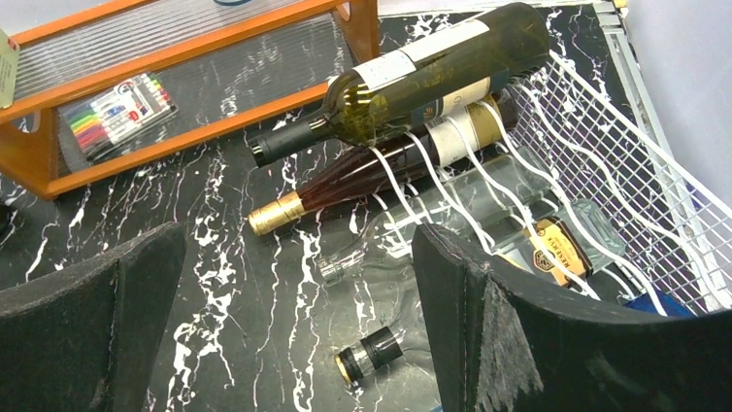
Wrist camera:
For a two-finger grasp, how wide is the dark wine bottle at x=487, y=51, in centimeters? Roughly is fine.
7 cm
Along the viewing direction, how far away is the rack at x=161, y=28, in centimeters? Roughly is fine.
50 cm
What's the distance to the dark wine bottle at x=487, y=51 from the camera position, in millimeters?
372 mm
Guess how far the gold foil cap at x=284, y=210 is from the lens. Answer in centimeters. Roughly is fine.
47 cm
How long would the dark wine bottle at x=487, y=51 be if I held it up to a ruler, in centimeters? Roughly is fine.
29 cm
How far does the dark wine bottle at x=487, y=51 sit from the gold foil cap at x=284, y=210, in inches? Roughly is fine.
10 in
